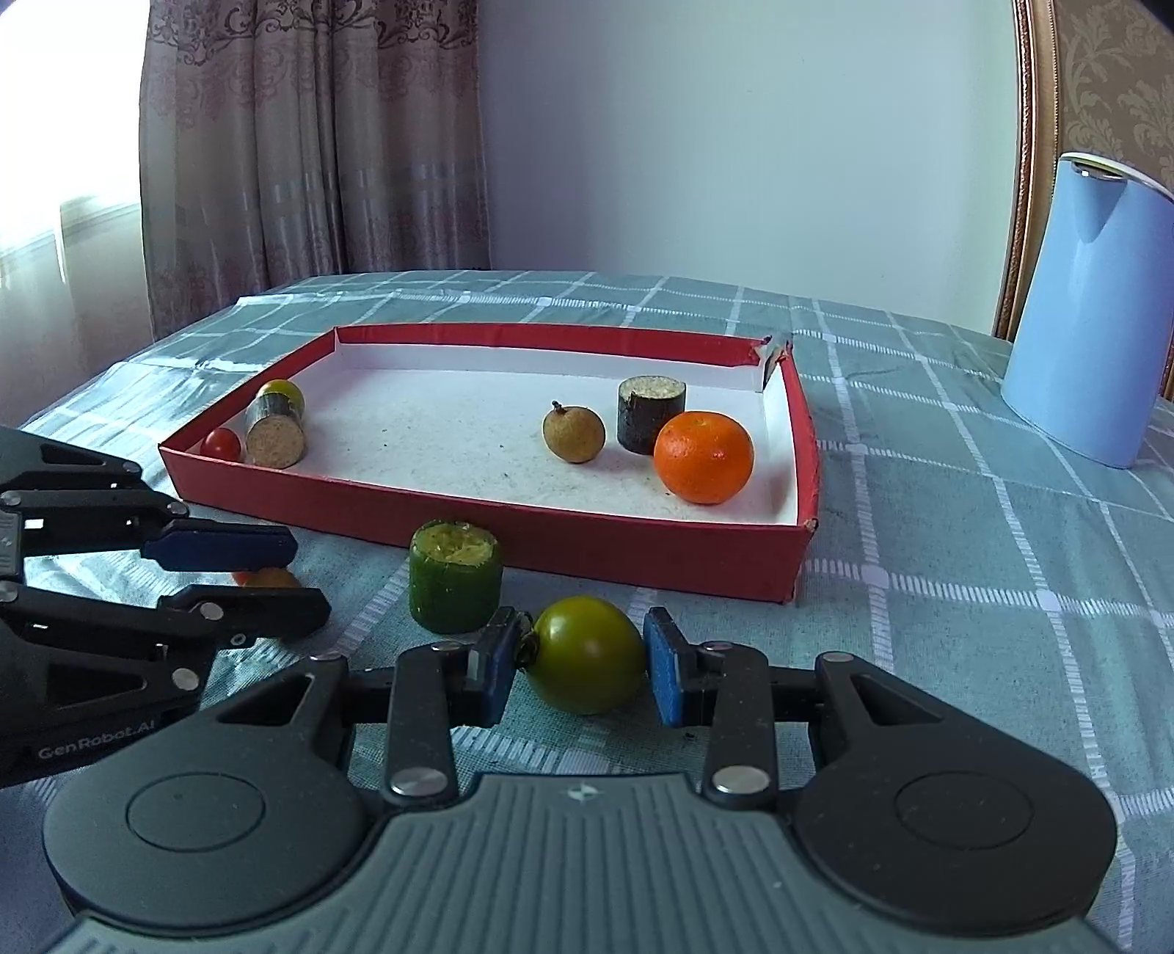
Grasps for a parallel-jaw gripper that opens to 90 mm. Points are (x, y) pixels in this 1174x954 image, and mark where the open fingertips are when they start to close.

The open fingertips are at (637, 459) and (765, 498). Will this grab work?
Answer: Yes

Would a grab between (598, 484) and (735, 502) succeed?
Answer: No

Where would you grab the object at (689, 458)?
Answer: [[623, 473], [769, 474]]

